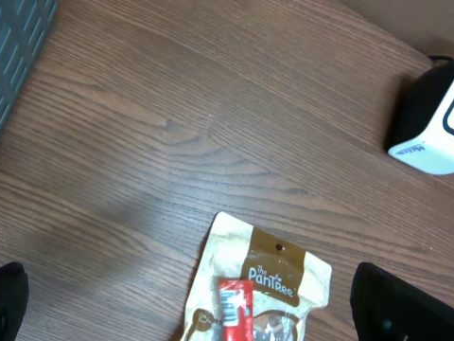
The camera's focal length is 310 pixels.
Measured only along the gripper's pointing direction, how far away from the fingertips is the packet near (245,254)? 0.182 metres.
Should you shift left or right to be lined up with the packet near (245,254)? Right.
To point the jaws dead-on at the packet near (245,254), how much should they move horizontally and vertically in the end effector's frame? Right by 0.065 metres, then down by 0.149 metres.
